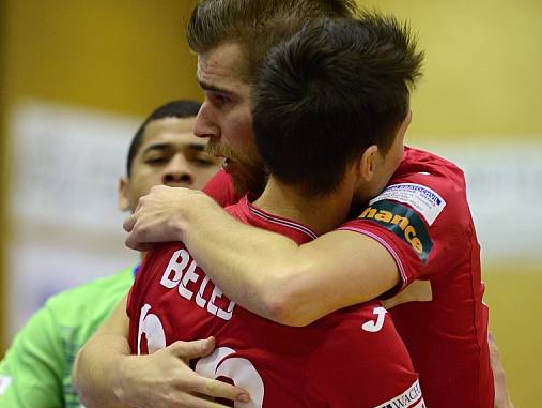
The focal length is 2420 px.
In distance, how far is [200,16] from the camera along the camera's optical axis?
13.3 ft

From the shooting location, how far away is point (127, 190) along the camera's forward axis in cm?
605

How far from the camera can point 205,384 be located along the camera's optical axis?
10.9 ft

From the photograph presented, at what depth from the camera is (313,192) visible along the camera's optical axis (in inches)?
133

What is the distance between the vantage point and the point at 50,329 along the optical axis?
19.4 feet

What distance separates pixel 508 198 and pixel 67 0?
3802 millimetres

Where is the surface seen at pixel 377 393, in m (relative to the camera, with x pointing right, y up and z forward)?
(0.14, -0.25, 3.19)

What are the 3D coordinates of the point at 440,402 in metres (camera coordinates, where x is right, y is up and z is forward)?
(0.26, -0.30, 3.66)

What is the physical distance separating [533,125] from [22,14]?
3849mm

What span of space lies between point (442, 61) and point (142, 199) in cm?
1327

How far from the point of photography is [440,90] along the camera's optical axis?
17.0 metres

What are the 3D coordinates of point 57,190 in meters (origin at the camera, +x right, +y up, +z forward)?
(-1.54, 0.10, 17.35)

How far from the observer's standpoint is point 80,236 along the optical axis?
17.5 m

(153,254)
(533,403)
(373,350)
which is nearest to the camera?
(373,350)

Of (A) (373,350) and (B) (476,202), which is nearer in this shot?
(A) (373,350)

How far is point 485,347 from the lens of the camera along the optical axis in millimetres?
3784

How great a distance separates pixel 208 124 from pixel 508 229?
1276 cm

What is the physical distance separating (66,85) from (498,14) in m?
3.26

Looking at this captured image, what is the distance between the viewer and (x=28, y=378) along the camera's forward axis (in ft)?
19.2

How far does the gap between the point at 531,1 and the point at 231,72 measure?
13.1 metres

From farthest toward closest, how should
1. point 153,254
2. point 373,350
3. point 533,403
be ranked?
1. point 533,403
2. point 153,254
3. point 373,350

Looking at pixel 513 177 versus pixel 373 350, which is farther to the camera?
pixel 513 177

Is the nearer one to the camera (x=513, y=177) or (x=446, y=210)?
(x=446, y=210)
